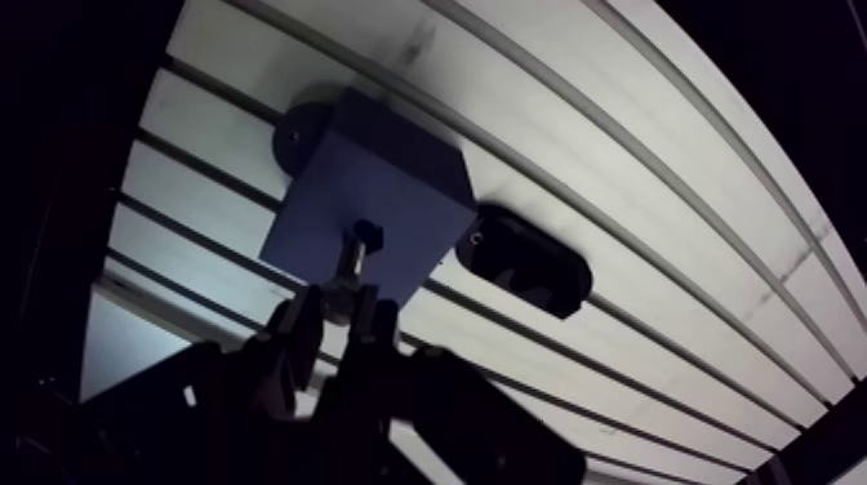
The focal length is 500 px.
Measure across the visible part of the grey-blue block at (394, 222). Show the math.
True size: about 7.3 cm
Edges: (303, 172), (445, 251)
Size in pixels = sqrt((445 - 303)^2 + (251 - 172)^2) = 162 px
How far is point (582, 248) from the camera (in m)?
0.315
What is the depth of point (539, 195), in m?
0.291
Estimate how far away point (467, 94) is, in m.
0.255
